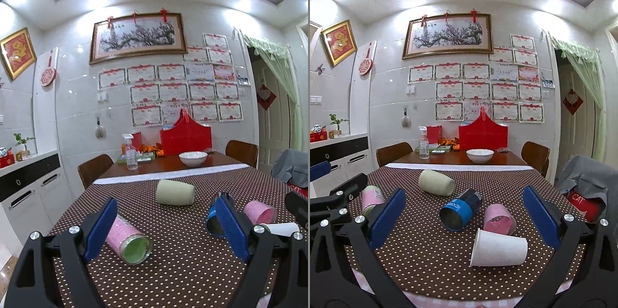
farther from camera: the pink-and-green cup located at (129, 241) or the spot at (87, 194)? the spot at (87, 194)
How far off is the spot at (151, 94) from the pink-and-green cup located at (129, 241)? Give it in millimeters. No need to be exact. roughly 1288 millimetres
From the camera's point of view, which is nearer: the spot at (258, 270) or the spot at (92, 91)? the spot at (258, 270)
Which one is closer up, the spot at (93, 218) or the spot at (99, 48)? the spot at (93, 218)
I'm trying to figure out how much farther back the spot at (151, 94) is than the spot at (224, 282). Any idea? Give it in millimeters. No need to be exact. roughly 1153 millimetres
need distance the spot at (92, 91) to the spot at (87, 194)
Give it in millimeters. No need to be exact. roughly 1098 millimetres
